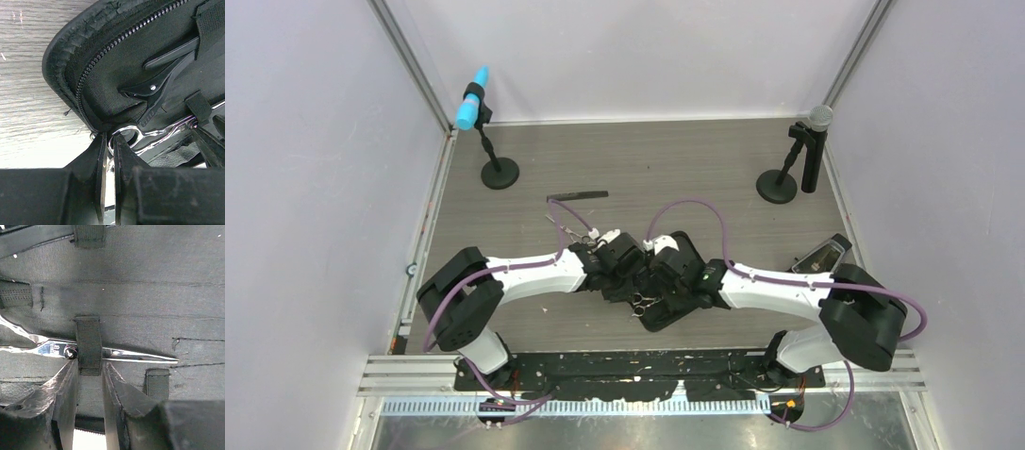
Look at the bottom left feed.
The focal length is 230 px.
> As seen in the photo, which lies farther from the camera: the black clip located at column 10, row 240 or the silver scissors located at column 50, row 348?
silver scissors
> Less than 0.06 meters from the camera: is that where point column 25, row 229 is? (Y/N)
N
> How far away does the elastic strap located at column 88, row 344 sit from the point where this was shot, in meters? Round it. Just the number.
0.15
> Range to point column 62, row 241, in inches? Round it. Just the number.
5
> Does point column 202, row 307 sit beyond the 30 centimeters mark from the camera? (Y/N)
N
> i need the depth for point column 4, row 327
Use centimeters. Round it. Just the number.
14
